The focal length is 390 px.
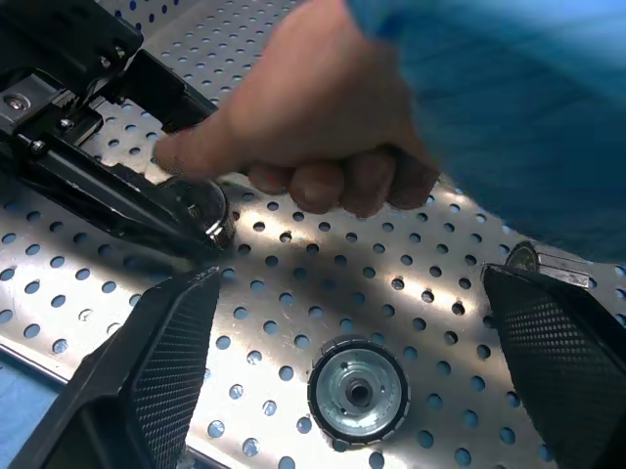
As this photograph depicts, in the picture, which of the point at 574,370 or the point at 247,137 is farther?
the point at 247,137

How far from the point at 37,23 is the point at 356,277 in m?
0.156

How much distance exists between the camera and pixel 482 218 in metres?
0.213

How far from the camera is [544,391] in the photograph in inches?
2.97

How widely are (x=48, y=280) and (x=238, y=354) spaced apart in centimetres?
9.1

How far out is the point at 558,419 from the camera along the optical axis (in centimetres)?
7.1

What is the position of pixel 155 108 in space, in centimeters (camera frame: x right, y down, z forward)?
(-7.5, -6.1, 19.0)

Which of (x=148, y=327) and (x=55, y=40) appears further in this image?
(x=55, y=40)

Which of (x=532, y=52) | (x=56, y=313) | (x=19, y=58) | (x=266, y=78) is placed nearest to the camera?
(x=532, y=52)

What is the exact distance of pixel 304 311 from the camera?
17.5 cm

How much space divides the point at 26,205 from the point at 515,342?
0.216 m

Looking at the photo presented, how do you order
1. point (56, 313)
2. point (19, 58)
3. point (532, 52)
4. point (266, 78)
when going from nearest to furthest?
point (532, 52) → point (266, 78) → point (19, 58) → point (56, 313)

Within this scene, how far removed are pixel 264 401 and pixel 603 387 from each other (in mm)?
119

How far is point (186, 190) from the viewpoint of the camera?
0.188 meters

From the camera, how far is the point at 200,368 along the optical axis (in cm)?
8.4

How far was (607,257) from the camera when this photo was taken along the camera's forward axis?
7.5 centimetres

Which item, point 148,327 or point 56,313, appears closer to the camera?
point 148,327

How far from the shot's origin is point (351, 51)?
81mm

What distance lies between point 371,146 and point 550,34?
0.058 metres

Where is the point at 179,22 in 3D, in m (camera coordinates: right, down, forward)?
(-0.100, -0.165, 0.303)

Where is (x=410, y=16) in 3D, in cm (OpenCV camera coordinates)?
(1.7, -3.6, 6.4)

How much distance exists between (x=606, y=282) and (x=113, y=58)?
25.0 centimetres

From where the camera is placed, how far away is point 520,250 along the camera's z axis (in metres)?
0.183
